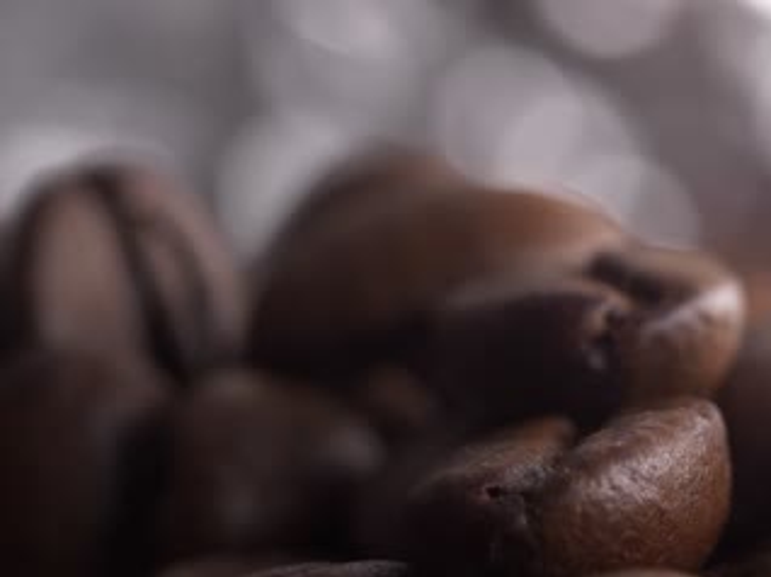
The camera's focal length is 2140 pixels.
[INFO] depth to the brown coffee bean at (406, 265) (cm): 6.7
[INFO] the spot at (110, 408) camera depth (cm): 6.6
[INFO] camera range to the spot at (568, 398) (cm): 5.8
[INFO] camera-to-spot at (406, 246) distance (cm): 6.7
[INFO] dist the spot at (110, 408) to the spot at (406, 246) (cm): 1.0
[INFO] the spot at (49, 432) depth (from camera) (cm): 6.5
